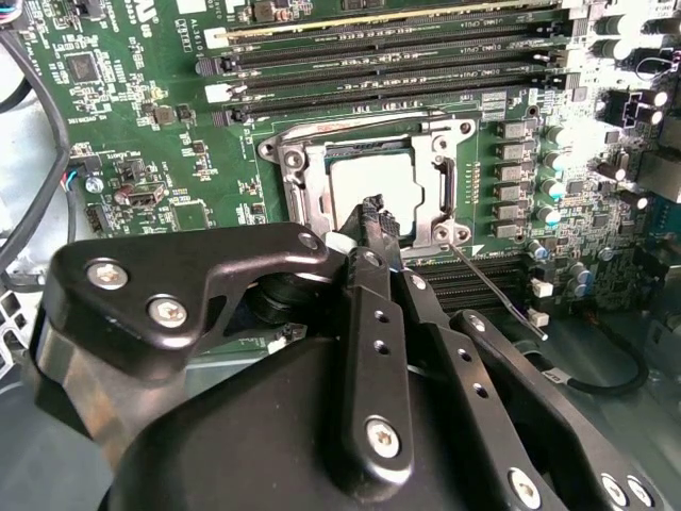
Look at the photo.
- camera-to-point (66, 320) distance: 6.7 centimeters
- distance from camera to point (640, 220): 22.5 centimeters
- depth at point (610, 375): 21.1 centimeters
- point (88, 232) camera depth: 23.3 centimeters
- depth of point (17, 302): 23.9 centimeters
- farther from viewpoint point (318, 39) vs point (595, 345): point (595, 345)
